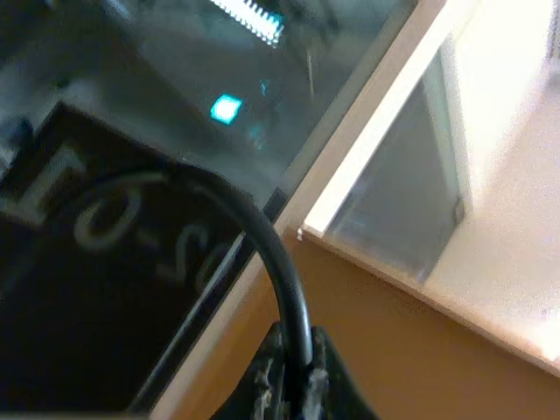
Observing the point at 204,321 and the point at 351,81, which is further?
the point at 351,81

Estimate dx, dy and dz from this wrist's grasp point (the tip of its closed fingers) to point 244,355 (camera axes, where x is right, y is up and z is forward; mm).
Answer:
(-61, -196, 510)

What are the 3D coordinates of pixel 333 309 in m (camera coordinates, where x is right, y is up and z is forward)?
(0.078, -0.144, 0.546)

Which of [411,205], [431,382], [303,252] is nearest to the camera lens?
[431,382]

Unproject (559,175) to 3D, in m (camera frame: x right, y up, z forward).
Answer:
(1.076, 0.133, 1.383)

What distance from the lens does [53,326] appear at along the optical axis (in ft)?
1.546

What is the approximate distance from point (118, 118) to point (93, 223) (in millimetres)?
122

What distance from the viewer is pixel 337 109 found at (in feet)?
2.308

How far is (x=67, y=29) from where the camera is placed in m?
0.372

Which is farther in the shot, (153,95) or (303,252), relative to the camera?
(303,252)

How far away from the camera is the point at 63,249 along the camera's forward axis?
0.437 m

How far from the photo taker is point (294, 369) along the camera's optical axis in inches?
2.97

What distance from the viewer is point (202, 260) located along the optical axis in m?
0.591

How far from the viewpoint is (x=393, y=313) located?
0.500 m

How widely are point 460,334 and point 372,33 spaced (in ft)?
1.969

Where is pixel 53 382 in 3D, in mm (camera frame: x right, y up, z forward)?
(-292, -222, 505)

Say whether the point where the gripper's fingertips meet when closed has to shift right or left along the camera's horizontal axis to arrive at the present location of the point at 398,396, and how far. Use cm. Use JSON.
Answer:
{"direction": "right", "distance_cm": 14.3}

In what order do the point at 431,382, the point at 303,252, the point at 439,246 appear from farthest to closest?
the point at 439,246 → the point at 303,252 → the point at 431,382

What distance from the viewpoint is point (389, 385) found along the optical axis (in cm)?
47.4

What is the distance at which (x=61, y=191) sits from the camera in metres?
0.403

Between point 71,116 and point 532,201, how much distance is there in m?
1.556

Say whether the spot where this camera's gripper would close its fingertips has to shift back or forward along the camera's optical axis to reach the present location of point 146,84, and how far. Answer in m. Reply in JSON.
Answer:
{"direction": "forward", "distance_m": 0.351}

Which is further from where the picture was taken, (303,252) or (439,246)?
(439,246)

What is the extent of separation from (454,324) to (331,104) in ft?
1.485

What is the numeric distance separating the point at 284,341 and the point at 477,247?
1562mm

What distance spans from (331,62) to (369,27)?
5.40 inches

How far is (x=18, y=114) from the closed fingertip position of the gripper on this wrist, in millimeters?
382
